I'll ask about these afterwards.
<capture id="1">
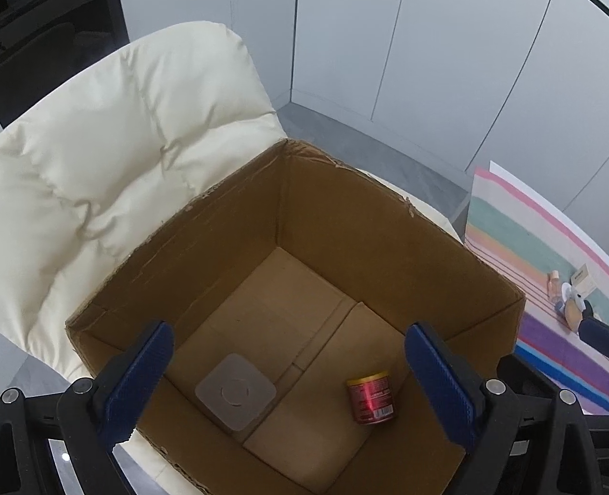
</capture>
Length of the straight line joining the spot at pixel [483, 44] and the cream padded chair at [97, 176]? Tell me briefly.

Just about 43 in.

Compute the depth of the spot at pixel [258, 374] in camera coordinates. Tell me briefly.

About 13 in.

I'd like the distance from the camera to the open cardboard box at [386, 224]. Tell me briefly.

About 11 in from the camera.

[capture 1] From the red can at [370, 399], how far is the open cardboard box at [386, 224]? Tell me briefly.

It comes to 8 in.

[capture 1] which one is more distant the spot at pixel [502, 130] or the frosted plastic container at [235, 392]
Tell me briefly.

That's the spot at pixel [502, 130].

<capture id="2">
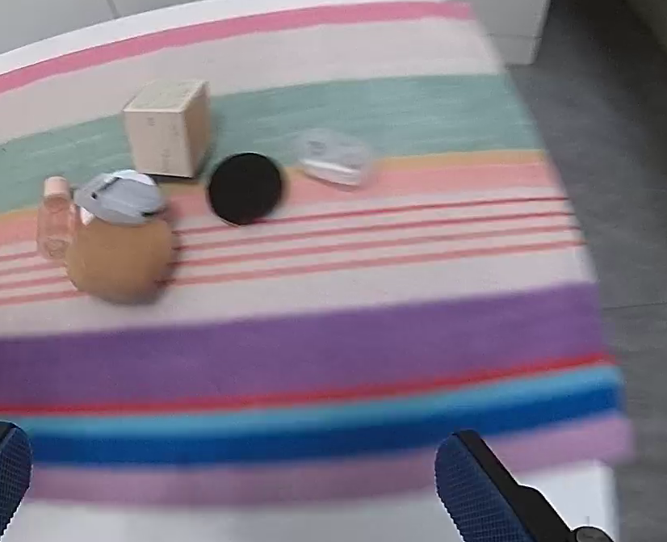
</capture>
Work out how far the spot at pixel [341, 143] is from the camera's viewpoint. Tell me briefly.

The camera is 13 in from the spot at pixel [341, 143].

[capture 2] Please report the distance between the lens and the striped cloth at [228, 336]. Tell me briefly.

Looks like 11 in.

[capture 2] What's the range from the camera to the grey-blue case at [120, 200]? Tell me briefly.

Roughly 11 in from the viewpoint.

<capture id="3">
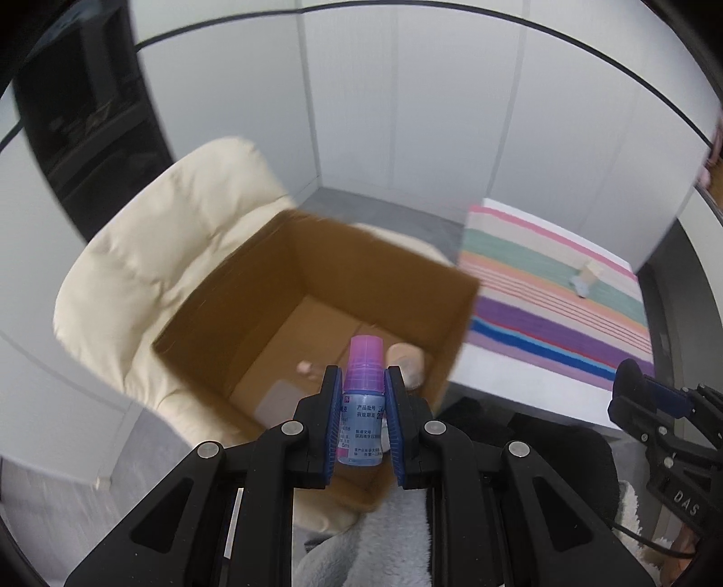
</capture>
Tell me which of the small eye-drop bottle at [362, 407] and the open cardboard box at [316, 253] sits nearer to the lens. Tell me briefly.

Should be the small eye-drop bottle.

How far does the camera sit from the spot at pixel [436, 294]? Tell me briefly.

I'd estimate 14 in.

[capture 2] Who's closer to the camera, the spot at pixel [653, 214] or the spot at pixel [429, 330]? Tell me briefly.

That would be the spot at pixel [429, 330].

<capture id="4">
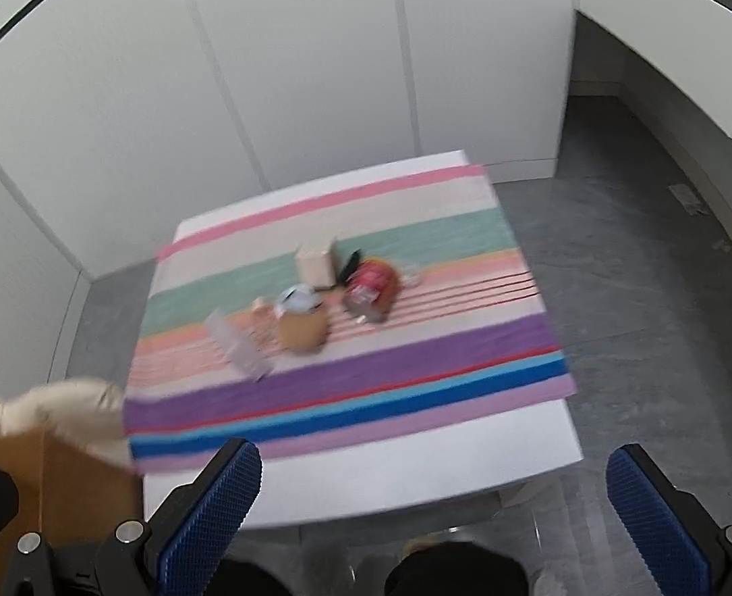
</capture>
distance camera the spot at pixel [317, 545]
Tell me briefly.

Estimated at 31 in.

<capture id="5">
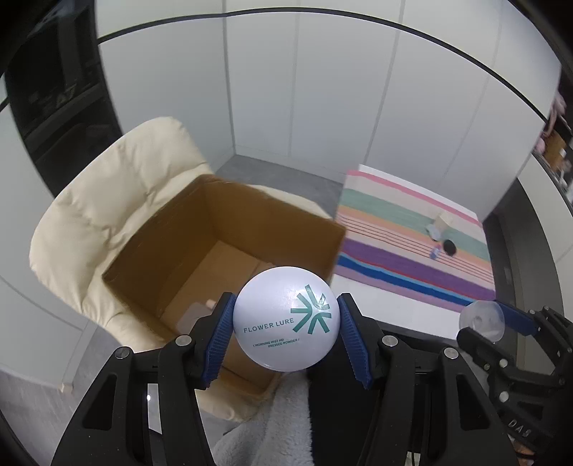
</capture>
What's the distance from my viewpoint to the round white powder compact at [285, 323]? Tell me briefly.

Estimated at 4 in.

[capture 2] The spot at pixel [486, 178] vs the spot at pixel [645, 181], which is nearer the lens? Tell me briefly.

The spot at pixel [486, 178] is closest.

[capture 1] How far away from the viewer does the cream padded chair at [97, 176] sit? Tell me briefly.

Roughly 11 in.

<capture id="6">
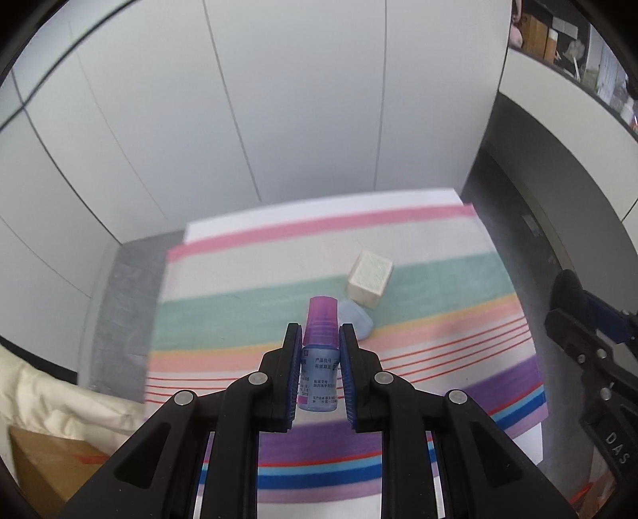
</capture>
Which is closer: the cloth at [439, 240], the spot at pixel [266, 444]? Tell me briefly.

It's the spot at pixel [266, 444].

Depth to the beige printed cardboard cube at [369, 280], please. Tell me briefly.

Around 11 in.

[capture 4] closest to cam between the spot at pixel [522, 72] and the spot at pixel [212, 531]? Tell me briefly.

Closer: the spot at pixel [212, 531]

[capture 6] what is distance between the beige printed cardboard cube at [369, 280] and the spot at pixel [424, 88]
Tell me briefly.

That's roughly 27 in.

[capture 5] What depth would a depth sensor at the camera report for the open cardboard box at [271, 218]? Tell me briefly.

Its depth is about 16 in.

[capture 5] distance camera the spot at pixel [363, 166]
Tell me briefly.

Somewhere near 28 in.

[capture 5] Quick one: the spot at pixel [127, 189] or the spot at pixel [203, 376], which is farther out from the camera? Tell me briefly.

The spot at pixel [127, 189] sits farther back.

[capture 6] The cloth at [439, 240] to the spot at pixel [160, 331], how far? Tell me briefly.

Close to 18 in.

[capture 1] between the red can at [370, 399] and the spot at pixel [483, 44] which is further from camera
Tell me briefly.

That's the spot at pixel [483, 44].

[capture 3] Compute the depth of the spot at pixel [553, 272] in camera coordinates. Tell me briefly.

Maybe 21 in.

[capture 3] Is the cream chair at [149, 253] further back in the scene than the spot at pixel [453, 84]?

No.

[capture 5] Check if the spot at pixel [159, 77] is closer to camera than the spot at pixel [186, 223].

No.

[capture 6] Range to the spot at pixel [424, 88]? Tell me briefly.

Looks like 22 in.

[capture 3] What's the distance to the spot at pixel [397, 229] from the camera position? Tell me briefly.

49 in, roughly.

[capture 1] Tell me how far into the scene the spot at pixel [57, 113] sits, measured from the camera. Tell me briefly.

9 in, roughly.

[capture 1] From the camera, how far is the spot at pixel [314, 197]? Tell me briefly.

The depth is 13 in.

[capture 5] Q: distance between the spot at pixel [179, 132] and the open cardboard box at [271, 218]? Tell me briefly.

I'd say 13 in.

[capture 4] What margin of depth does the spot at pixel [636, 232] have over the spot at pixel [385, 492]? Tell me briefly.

It's 25 in deeper.

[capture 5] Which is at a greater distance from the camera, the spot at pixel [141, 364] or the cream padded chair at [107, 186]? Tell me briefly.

The cream padded chair at [107, 186] is further.

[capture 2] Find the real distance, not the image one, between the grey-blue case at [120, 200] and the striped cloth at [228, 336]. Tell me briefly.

4 in

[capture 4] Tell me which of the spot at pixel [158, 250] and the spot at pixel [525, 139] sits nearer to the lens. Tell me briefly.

That's the spot at pixel [525, 139].

